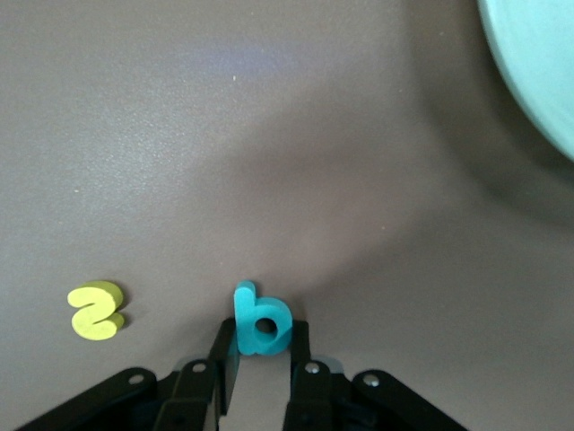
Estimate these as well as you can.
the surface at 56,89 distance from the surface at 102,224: 0.057 metres
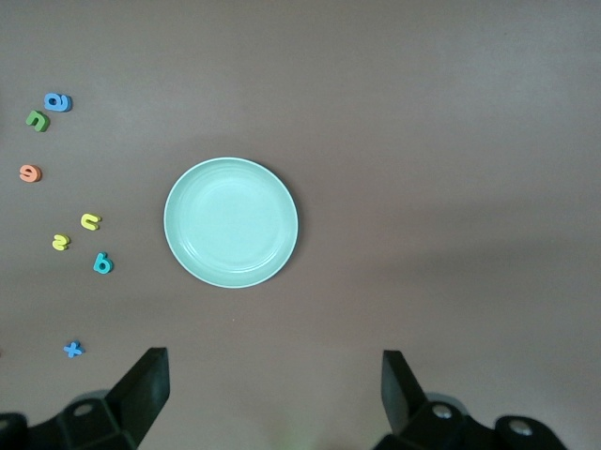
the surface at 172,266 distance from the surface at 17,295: 0.269 metres
